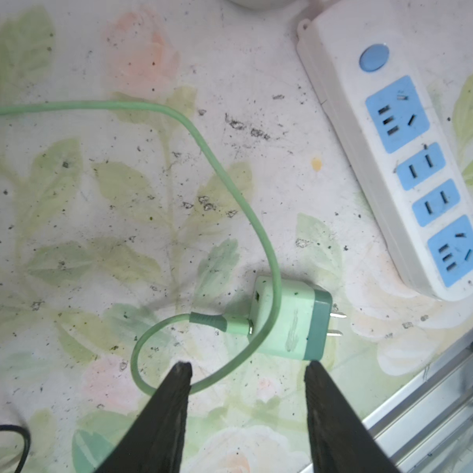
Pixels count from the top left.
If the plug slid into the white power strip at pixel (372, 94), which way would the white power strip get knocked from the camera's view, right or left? right
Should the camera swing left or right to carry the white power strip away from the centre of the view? left
